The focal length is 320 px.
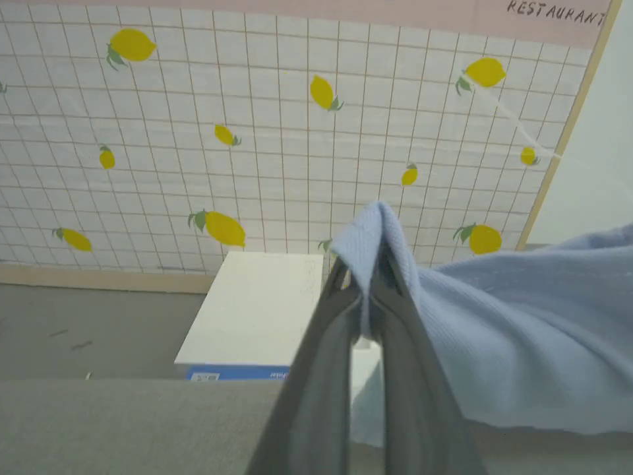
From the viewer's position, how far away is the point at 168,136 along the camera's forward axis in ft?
1.914

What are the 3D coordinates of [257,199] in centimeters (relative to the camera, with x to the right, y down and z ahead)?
(-11.4, -7.5, 64.4)

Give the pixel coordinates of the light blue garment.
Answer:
[557,330]

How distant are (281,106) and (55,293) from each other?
2.259 feet

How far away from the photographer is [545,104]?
50.5cm

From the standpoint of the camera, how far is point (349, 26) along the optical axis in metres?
0.467

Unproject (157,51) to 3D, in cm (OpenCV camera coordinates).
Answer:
(-24.1, -28.4, 50.5)

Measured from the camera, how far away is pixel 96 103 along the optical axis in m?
0.556

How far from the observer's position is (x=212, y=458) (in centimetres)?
21.4

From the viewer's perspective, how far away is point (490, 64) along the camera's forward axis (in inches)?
18.85

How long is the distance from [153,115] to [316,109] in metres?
0.271

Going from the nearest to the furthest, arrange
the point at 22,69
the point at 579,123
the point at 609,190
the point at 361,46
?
the point at 361,46, the point at 22,69, the point at 579,123, the point at 609,190

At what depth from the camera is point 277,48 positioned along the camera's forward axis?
492mm

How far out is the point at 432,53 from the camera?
47.8cm

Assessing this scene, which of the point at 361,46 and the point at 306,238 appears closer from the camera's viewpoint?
the point at 361,46

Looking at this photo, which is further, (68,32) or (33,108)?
(33,108)

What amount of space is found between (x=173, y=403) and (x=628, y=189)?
1083 millimetres

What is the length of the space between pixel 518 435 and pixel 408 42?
1.666 ft
